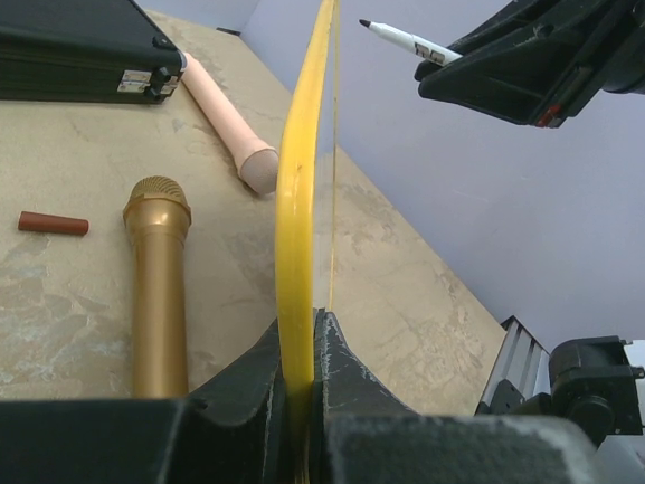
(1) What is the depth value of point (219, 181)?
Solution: 466 mm.
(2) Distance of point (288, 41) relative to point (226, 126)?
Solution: 404 mm.
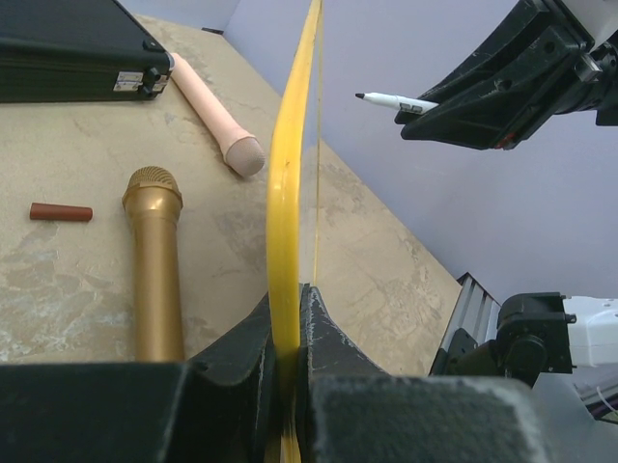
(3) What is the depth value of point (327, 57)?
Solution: 738 mm.
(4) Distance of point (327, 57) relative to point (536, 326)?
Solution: 604 mm.
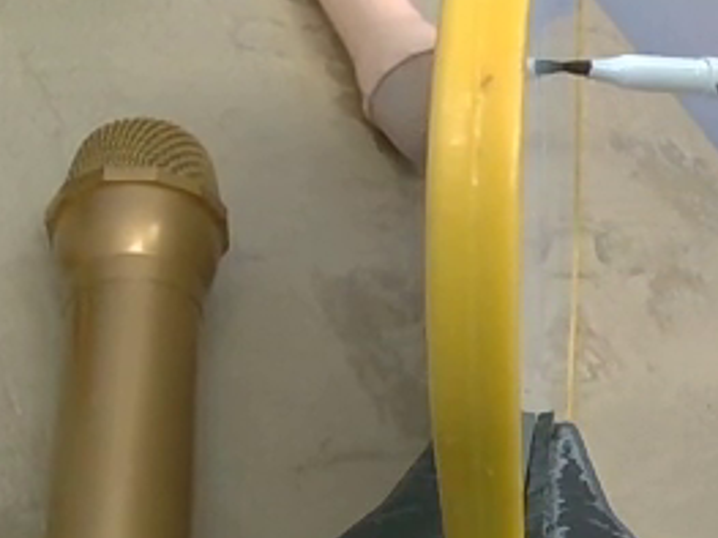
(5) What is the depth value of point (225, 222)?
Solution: 325 mm.
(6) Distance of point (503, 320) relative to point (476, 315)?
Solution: 2 mm.
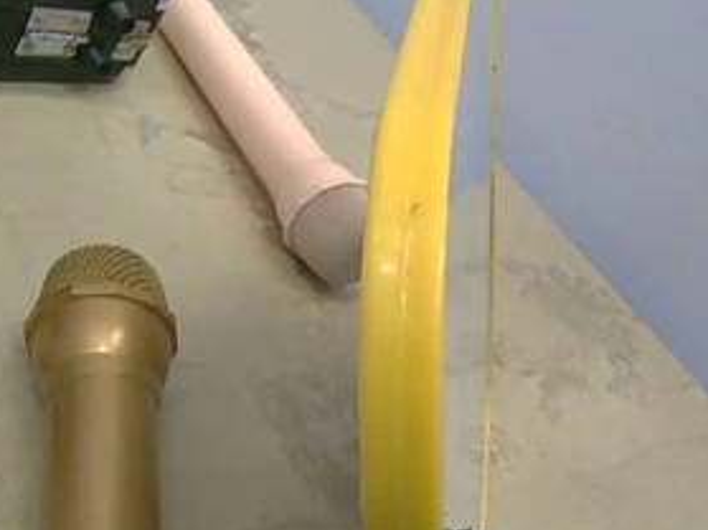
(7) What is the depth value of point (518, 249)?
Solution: 673 mm.
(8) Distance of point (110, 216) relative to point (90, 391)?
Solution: 144 mm.
